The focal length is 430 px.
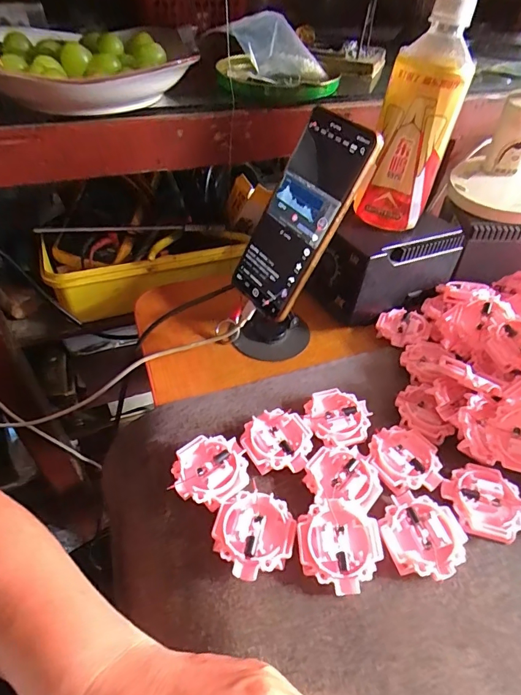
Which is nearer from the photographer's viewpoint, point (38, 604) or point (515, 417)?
point (38, 604)

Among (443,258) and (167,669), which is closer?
(167,669)

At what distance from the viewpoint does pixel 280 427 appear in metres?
0.344

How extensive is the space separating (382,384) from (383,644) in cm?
20.5

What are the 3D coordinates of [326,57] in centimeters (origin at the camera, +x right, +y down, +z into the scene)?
(7.6, -33.6, 49.5)

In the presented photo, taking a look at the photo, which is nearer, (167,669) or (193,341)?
(167,669)

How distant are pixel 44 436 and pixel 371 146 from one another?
0.550 meters

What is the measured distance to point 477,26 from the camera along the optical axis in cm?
63.5

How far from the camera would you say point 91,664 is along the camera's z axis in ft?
0.647

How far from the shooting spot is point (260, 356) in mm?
425

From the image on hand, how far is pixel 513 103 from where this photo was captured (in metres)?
0.469

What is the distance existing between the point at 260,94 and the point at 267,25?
6.1 centimetres

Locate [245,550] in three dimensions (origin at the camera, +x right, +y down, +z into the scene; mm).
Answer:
(-9, 129, 270)

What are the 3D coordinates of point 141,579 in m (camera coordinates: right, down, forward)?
(-0.081, 0.158, 0.291)

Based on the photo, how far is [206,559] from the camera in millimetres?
278

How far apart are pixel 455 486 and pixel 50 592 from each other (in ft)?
0.886

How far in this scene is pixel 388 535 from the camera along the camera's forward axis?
283 mm

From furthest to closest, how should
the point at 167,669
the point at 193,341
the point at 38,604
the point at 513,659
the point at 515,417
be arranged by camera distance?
the point at 193,341
the point at 515,417
the point at 513,659
the point at 38,604
the point at 167,669

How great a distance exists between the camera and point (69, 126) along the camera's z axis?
37.1cm

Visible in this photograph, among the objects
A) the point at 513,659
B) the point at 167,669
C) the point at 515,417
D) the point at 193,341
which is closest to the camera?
the point at 167,669

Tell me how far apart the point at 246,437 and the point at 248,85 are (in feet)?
1.162

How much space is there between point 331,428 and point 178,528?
13.7 cm

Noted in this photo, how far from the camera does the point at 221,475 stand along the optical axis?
305 millimetres
